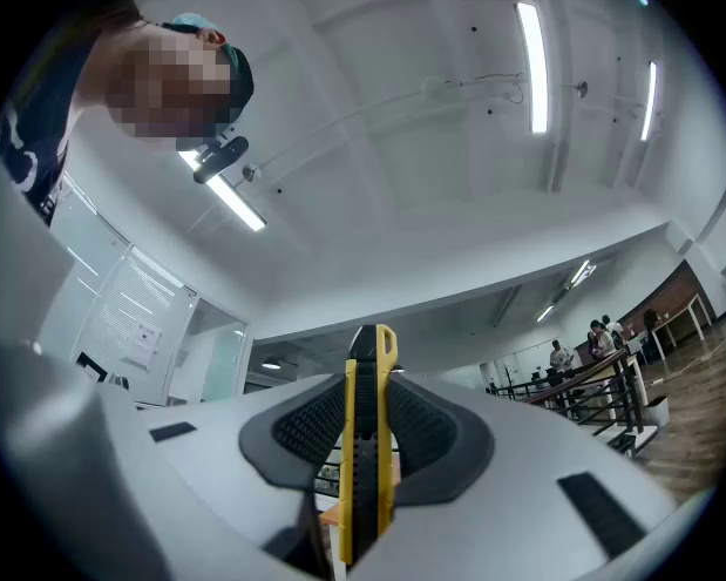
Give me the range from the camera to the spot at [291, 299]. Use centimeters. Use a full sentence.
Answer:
The spot at [291, 299] sits 283.2 cm from the camera.
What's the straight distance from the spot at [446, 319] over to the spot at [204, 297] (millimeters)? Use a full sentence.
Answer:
Going straight from the spot at [446, 319] to the spot at [204, 297] covers 6377 mm.
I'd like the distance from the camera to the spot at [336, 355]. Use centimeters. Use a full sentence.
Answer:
The range from the camera to the spot at [336, 355] is 723.6 cm.
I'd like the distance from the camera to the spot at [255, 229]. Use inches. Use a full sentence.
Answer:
The spot at [255, 229] is at a depth of 72.6 in.
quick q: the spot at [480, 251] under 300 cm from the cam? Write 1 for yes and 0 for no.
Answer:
1
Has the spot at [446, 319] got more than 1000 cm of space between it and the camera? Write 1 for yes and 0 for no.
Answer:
0
